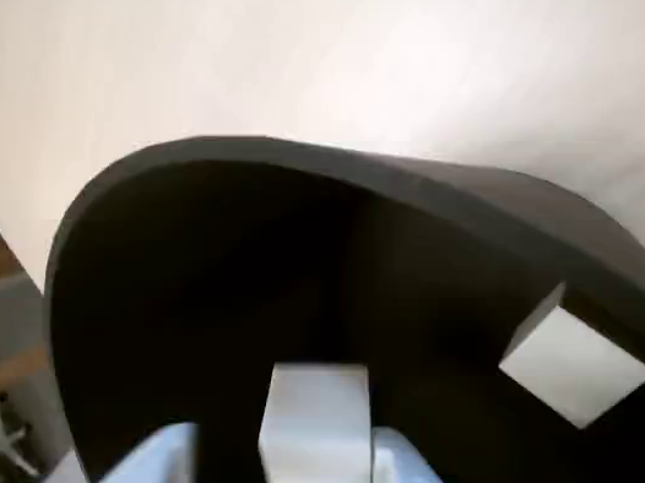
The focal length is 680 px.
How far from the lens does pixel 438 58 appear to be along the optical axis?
0.163 metres

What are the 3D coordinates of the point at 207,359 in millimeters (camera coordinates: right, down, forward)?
(-33, 33, 186)

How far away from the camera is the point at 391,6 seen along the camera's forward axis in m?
0.166

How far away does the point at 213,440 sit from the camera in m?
0.182

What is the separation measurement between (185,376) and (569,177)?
0.377 feet

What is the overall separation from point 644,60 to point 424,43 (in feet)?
0.189

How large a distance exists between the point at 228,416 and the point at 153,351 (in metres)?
0.031

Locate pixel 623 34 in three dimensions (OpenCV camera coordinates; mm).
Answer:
(68, -47, 132)

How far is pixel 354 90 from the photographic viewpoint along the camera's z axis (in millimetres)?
181

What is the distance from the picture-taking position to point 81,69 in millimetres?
261

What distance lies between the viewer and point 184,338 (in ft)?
0.584

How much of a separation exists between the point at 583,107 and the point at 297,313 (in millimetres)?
106

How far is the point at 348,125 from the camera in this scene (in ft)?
0.609

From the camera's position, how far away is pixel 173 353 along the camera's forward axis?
0.177 metres

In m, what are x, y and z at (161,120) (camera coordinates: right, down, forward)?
(-0.059, -0.044, 0.235)

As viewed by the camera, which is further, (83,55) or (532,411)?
(83,55)

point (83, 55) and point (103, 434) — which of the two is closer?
point (103, 434)

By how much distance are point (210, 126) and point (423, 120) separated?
0.262ft

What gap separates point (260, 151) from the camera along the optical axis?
72 millimetres

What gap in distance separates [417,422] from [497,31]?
122 millimetres
